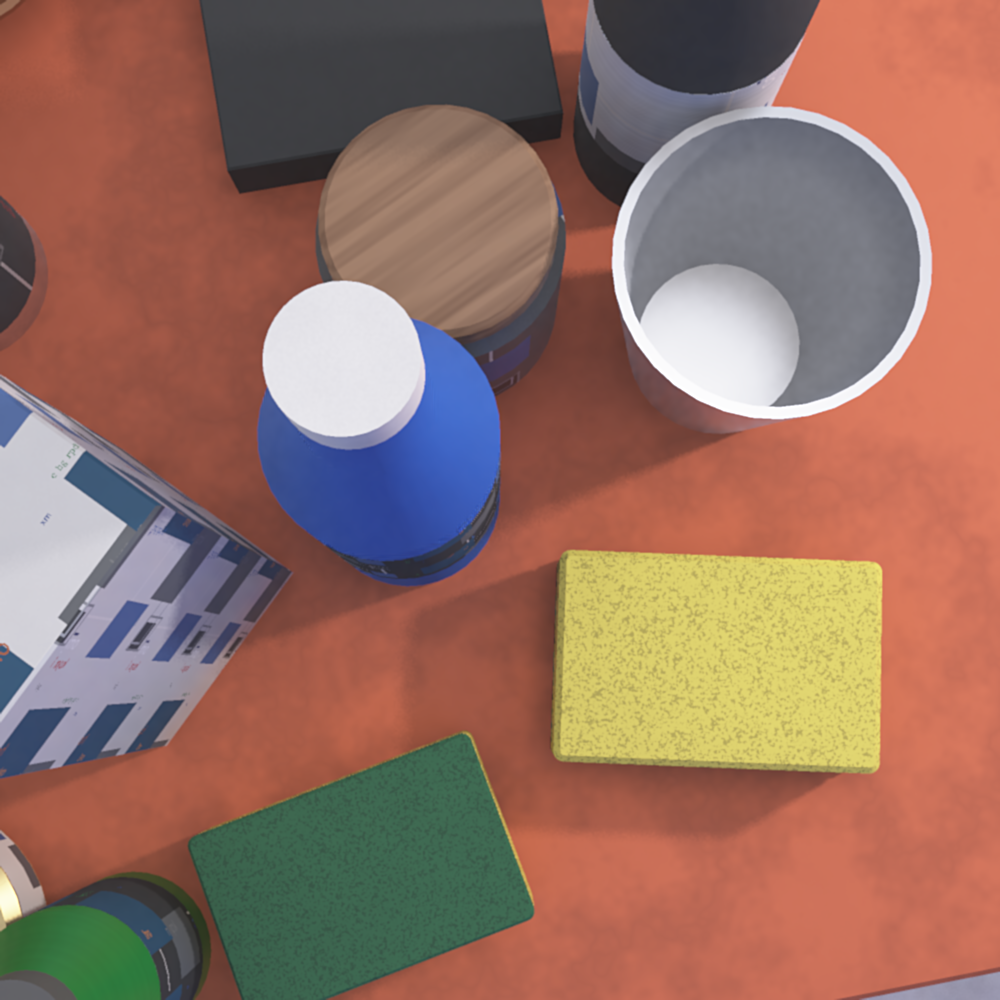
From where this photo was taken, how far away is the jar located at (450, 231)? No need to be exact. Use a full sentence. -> Along the camera's viewing axis, the jar located at (450, 231) is 17 inches out.
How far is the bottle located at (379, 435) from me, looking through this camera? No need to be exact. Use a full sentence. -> By my estimate, the bottle located at (379, 435) is 12 inches from the camera.
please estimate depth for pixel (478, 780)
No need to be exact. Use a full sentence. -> The depth of pixel (478, 780) is 19 inches.
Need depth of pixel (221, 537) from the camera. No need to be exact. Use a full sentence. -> The camera depth at pixel (221, 537) is 16 inches.
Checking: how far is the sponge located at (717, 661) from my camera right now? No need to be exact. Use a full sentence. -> The distance from the camera to the sponge located at (717, 661) is 20 inches.
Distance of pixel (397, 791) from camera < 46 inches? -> yes
